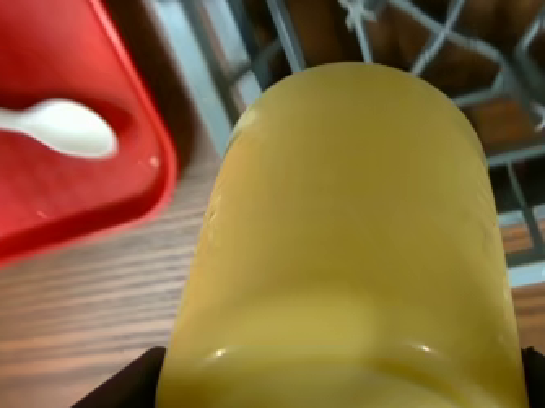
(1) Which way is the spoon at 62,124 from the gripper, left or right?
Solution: left
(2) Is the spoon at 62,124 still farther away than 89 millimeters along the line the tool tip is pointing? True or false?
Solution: true
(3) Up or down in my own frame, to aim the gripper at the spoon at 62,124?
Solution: down
